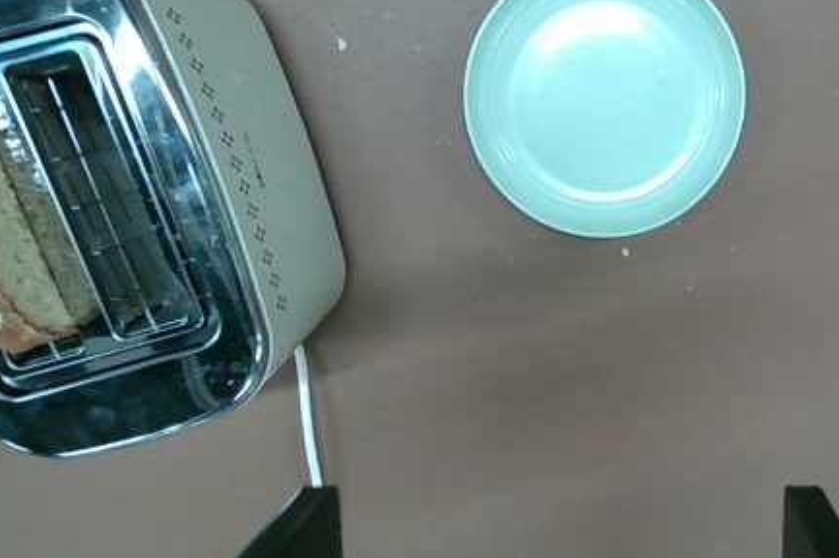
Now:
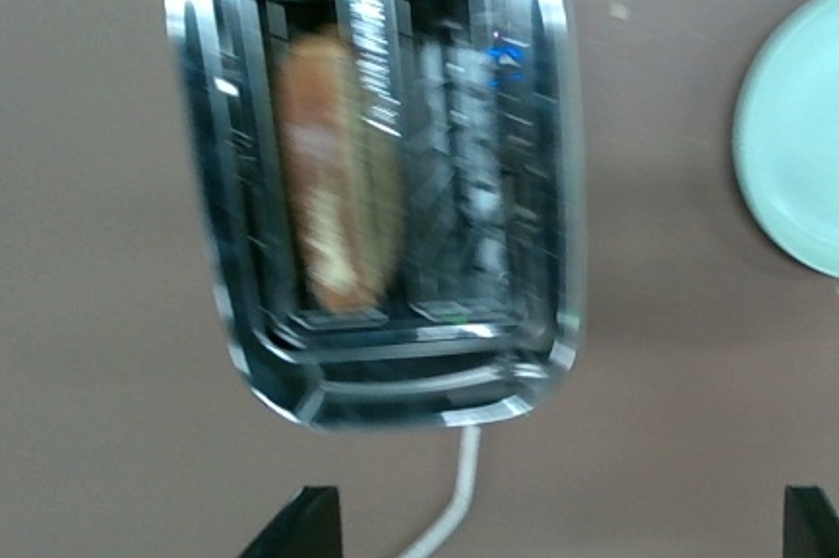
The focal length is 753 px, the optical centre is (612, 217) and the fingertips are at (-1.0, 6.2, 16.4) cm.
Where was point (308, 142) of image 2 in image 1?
out of view
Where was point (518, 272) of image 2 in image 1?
[192, 286]
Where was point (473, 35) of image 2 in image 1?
[99, 96]
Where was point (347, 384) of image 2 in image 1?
[71, 413]
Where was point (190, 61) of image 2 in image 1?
out of view
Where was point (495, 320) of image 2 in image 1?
[184, 330]
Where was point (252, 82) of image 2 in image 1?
out of view
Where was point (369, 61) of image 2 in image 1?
[8, 136]
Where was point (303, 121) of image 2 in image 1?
out of view
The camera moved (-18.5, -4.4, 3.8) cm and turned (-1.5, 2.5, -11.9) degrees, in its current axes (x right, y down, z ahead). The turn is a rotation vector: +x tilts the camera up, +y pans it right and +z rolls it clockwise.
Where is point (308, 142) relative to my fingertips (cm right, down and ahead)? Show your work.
Match in image 1: out of view, so can't triangulate
Estimated depth ≈ 25.6 cm
Right of the camera = (x - centre x) × depth / focal length = (308 - 612) × 25.6 / 753 = -10.3 cm
Down from the camera = (y - centre y) × depth / focal length = (142 - 217) × 25.6 / 753 = -2.5 cm
Offset = (right, down, depth) - fingertips = (-10.3, -2.5, 25.6) - (-1.0, 6.2, 16.4) = (-9.3, -8.7, 9.2) cm
Between the fingers? no
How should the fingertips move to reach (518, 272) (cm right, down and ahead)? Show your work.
Match in image 1: (192, 286)
Lens distortion: small
With the camera's turn undone = (192, 286) rotated by (1.5, -2.5, 11.9) degrees = (145, 174)
Parallax in x = 145 - 518 = -373 px
Pixels from centre = 145 - 612 = -467 px
Depth = (focal length × move right - pixels from centre × move ahead) / parallax = (753 × (-18.5) - (-467) × 3.8) / (-373) = (-13930.5 - (-1774.6)) / (-373) = -12155.9 / (-373) = 32.6 cm
Right of the camera = (x - centre x) × depth / focal length = (518 - 612) × 32.6 / 753 = -4.1 cm
Down from the camera = (y - centre y) × depth / focal length = (272 - 217) × 32.6 / 753 = 2.4 cm
Offset = (right, down, depth) - fingertips = (-4.1, 2.4, 32.6) - (-1.0, 6.2, 16.4) = (-3.1, -3.8, 16.2) cm
Between the fingers? no
